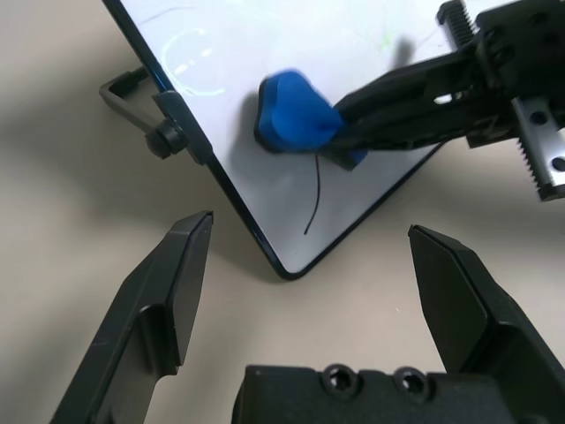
the depth at the eraser at (296, 116), in millimetres?
The eraser at (296, 116) has a depth from the camera of 166 millimetres.
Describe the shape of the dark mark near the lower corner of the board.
A thin, slightly curved line
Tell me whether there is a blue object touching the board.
Yes, a blue object is pressed against the board.
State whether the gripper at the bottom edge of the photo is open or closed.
Open
Let me know the depth of the point at (540, 248). I need it in millimetres.
The point at (540, 248) sits 232 millimetres from the camera.
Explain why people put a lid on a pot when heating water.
A lid keeps the heat in, so the water boils sooner.
